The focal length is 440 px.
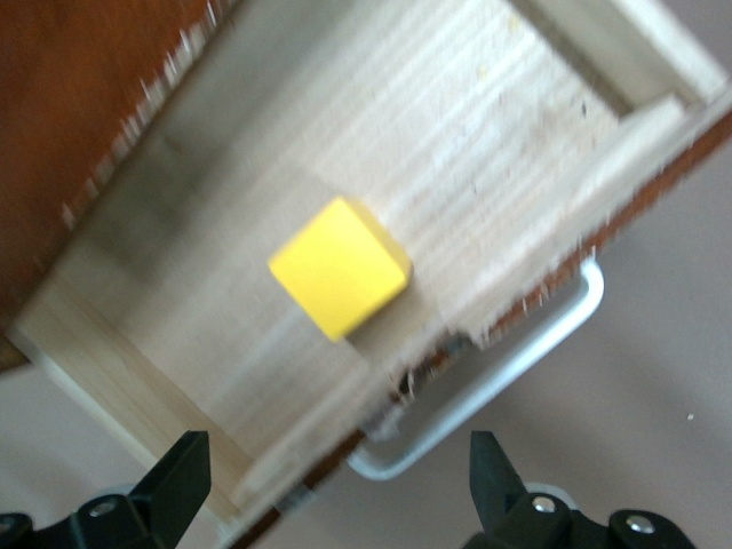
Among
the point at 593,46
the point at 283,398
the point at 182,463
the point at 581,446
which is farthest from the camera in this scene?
the point at 581,446

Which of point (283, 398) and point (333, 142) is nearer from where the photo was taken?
point (333, 142)

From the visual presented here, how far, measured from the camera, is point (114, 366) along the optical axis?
10.29 inches

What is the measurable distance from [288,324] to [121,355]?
10.6 cm

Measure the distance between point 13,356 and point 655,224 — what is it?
0.42 m

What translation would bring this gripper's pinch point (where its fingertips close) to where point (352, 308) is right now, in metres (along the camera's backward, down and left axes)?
(-0.045, -0.049, -0.002)

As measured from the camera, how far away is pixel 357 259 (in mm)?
205

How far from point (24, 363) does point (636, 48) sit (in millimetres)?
334

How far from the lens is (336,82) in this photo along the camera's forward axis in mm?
238

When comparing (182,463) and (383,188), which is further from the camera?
(383,188)

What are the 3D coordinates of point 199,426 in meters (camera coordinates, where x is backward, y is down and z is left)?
(-0.277, 0.092, 0.107)

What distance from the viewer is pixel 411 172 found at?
0.24m

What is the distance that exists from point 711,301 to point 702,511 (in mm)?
174

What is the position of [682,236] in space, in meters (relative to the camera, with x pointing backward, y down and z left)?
(-0.328, -0.032, -0.234)

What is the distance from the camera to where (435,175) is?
24.1cm

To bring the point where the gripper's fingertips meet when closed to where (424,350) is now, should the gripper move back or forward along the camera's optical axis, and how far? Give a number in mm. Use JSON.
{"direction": "forward", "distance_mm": 51}

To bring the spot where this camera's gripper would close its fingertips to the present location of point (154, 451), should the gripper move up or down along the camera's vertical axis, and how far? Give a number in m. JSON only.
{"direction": "down", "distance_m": 0.032}

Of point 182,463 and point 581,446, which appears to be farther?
point 581,446

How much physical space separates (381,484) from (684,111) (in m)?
0.36

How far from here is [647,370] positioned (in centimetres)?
34.7

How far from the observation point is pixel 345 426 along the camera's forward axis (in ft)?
0.68

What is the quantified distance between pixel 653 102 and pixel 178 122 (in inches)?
9.61

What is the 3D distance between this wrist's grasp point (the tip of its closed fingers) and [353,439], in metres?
0.04

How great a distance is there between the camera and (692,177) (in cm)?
32.2

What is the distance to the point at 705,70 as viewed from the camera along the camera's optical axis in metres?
0.17

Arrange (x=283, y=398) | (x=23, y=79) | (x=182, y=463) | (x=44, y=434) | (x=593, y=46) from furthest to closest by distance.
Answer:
(x=44, y=434), (x=283, y=398), (x=593, y=46), (x=23, y=79), (x=182, y=463)

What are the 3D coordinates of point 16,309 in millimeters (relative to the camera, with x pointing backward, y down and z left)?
(-204, 14, 164)
